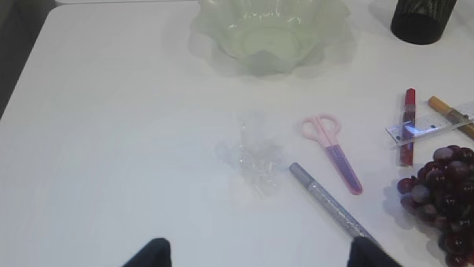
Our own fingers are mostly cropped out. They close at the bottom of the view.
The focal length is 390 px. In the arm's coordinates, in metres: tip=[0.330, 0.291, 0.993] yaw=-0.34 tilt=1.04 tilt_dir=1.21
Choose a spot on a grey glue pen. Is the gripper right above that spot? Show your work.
Grey glue pen: at (330, 205)
Where the gripper would land: below the image
Gap right in the image ≈ 0.085 m
Gap up in the image ≈ 0.167 m
Image right, in the arm's axes = (cos(yaw), sin(yaw)) = (cos(-0.34), sin(-0.34)) = (0.943, -0.333)
Image up, in the arm's axes = (-sin(yaw), cos(yaw)) = (0.333, 0.943)
Move = gap right × image right + gap up × image up = 0.085 × (0.943, -0.333) + 0.167 × (0.333, 0.943) = (0.136, 0.129) m
New position = tip + move = (0.330, 0.291) + (0.136, 0.129) = (0.466, 0.420) m
Length of the move = √(0.136² + 0.129²) = 0.187 m
Lined up (within 0.02 m)? 0.187 ≥ 0.02, so no
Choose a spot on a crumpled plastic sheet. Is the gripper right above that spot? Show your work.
Crumpled plastic sheet: at (255, 155)
Where the gripper would land: below the image
Gap right in the image ≈ 0.008 m
Gap up in the image ≈ 0.241 m
Image right, in the arm's axes = (cos(yaw), sin(yaw)) = (cos(-0.34), sin(-0.34)) = (0.943, -0.333)
Image up, in the arm's axes = (-sin(yaw), cos(yaw)) = (0.333, 0.943)
Move = gap right × image right + gap up × image up = 0.008 × (0.943, -0.333) + 0.241 × (0.333, 0.943) = (0.088, 0.225) m
New position = tip + move = (0.330, 0.291) + (0.088, 0.225) = (0.418, 0.516) m
Length of the move = √(0.088² + 0.225²) = 0.242 m
Lined up (within 0.02 m)? 0.242 ≥ 0.02, so no
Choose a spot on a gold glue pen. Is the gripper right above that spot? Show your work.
Gold glue pen: at (465, 128)
Where the gripper would land: below the image
Gap right in the image ≈ 0.264 m
Gap up in the image ≈ 0.283 m
Image right, in the arm's axes = (cos(yaw), sin(yaw)) = (cos(-0.34), sin(-0.34)) = (0.943, -0.333)
Image up, in the arm's axes = (-sin(yaw), cos(yaw)) = (0.333, 0.943)
Move = gap right × image right + gap up × image up = 0.264 × (0.943, -0.333) + 0.283 × (0.333, 0.943) = (0.343, 0.179) m
New position = tip + move = (0.330, 0.291) + (0.343, 0.179) = (0.673, 0.470) m
Length of the move = √(0.343² + 0.179²) = 0.387 m
Lined up (within 0.02 m)? 0.387 ≥ 0.02, so no
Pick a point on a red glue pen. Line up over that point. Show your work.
Red glue pen: at (409, 116)
Where the gripper would land: below the image
Gap right in the image ≈ 0.200 m
Gap up in the image ≈ 0.302 m
Image right, in the arm's axes = (cos(yaw), sin(yaw)) = (cos(-0.34), sin(-0.34)) = (0.943, -0.333)
Image up, in the arm's axes = (-sin(yaw), cos(yaw)) = (0.333, 0.943)
Move = gap right × image right + gap up × image up = 0.200 × (0.943, -0.333) + 0.302 × (0.333, 0.943) = (0.289, 0.218) m
New position = tip + move = (0.330, 0.291) + (0.289, 0.218) = (0.619, 0.509) m
Length of the move = √(0.289² + 0.218²) = 0.362 m
Already lined up (within 0.02 m)? 0.362 ≥ 0.02, so no
